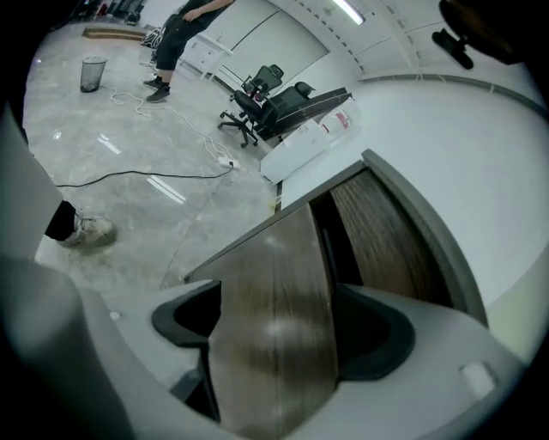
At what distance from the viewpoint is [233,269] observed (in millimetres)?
175

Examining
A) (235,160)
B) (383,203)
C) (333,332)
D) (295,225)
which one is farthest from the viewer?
(235,160)

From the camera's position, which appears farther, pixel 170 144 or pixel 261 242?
pixel 170 144

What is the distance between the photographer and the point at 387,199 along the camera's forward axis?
8.9 cm

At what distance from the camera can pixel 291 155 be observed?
52.78 inches

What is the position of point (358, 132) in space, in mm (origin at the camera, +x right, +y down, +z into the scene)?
(837, -863, 1029)

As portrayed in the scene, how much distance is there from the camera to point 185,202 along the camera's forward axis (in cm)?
67.9

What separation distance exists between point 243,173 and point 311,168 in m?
0.720

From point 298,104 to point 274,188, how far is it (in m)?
1.138

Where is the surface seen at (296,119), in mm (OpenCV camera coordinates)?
(363, -1710, 1890)

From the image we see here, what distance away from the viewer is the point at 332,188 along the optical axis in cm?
14.3

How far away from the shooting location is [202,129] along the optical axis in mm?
1039

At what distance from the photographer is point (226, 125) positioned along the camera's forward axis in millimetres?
1400

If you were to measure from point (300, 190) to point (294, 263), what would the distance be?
1157 mm

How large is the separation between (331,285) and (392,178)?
0.349 ft

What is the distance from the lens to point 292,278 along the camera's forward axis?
0.410 feet

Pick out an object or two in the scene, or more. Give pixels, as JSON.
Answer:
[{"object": "cabinet door", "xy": [274, 284]}]

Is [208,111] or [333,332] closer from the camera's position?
[333,332]
